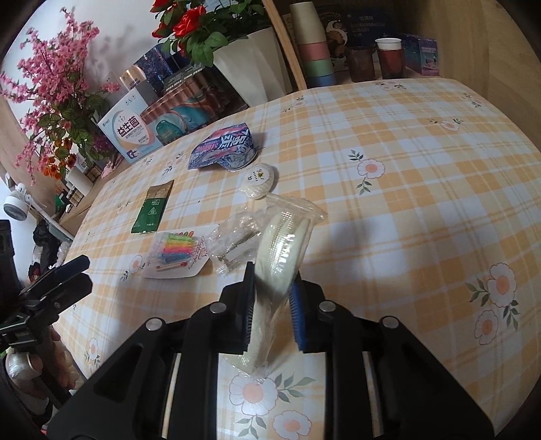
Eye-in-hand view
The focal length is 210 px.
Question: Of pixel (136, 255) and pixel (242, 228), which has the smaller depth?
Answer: Pixel (242, 228)

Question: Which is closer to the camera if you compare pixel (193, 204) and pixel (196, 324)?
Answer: Pixel (196, 324)

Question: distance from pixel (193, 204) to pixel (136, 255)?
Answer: 0.118 meters

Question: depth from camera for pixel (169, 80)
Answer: 0.527 meters

